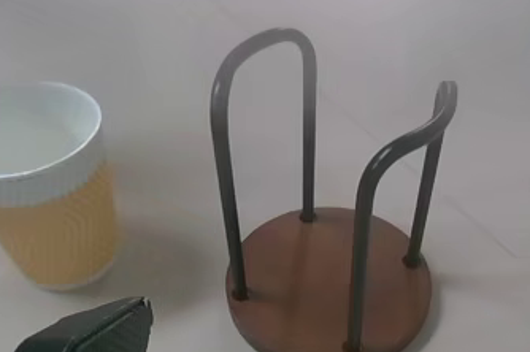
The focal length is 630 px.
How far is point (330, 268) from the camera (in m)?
0.326
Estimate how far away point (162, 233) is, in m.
0.351
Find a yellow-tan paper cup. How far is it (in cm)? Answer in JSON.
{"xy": [42, 219], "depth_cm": 29.0}
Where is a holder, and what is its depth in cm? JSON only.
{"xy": [318, 322], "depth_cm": 30.2}
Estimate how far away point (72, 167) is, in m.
0.280
